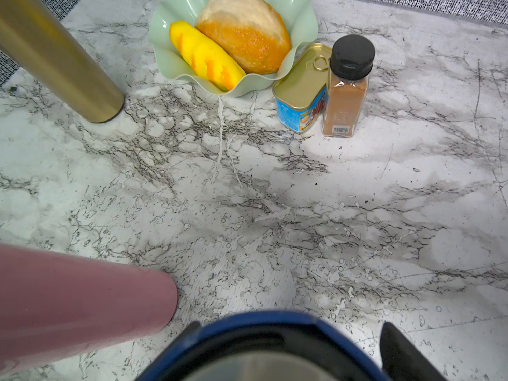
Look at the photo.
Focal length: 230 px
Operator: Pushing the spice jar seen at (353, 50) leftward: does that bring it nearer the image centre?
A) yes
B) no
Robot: A) yes
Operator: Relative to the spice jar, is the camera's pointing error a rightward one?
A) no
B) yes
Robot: A) no
